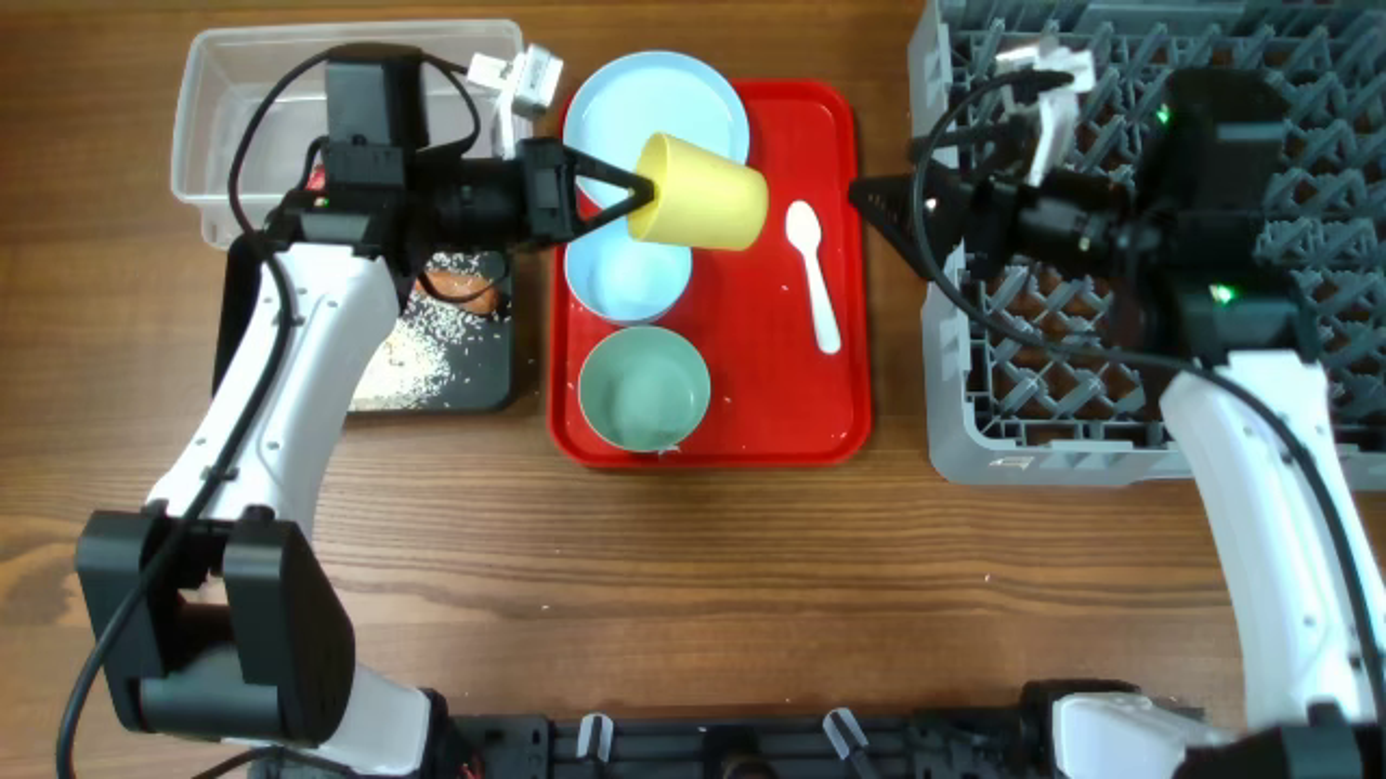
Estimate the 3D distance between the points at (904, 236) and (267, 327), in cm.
36.3
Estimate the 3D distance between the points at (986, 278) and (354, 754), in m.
0.467
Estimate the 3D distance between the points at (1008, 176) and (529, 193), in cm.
29.4
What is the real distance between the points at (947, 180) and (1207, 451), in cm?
19.8
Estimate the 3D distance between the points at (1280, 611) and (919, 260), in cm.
26.8
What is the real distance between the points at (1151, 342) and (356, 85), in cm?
46.5
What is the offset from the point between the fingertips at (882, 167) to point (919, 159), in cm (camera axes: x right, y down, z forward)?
3.2, -1.4, 3.4
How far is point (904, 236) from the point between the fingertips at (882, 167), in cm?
7.5
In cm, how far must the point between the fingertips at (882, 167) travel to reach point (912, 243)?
7.9
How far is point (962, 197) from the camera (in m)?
0.556
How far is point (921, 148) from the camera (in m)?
0.682
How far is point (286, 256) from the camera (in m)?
0.536
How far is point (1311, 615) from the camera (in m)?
0.418
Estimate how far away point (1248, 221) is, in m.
0.517
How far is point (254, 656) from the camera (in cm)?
43.0
